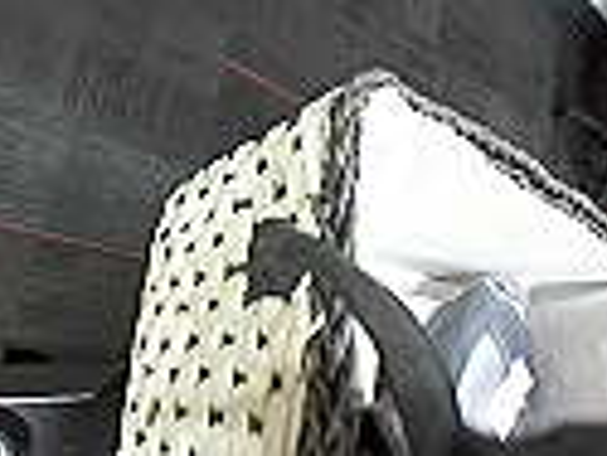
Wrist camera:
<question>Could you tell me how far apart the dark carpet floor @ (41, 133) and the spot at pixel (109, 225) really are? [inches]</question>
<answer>7.2 in</answer>
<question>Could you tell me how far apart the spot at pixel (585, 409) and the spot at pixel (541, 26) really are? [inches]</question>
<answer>71.0 in</answer>
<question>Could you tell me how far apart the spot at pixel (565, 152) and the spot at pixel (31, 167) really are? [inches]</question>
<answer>73.0 in</answer>
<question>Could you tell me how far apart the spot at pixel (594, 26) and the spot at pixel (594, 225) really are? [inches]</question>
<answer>80.8 in</answer>
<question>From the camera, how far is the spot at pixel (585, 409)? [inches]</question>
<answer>14.6 in</answer>
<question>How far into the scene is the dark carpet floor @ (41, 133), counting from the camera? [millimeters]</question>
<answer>722 mm</answer>
